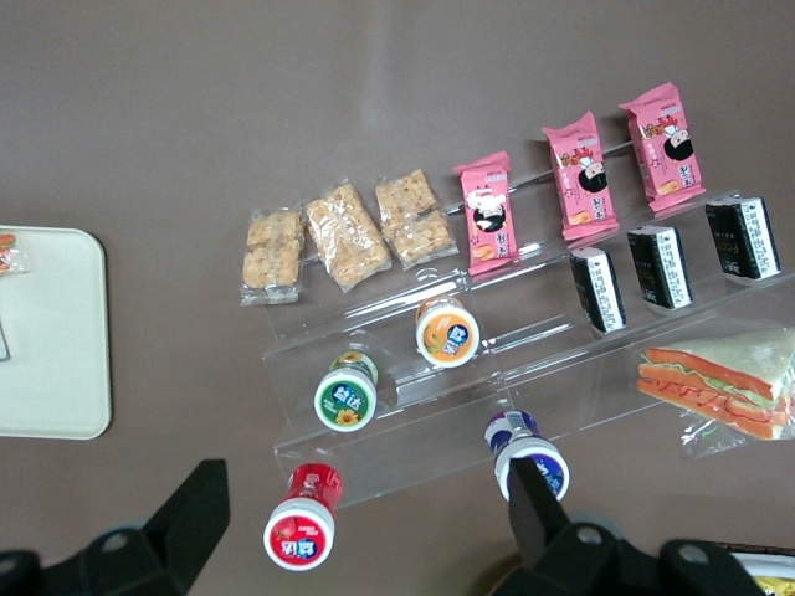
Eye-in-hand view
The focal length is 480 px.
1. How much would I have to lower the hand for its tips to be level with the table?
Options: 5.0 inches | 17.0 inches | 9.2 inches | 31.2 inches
17.0 inches
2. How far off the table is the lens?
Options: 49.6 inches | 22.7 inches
22.7 inches
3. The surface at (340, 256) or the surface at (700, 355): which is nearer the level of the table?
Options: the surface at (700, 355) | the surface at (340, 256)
the surface at (340, 256)
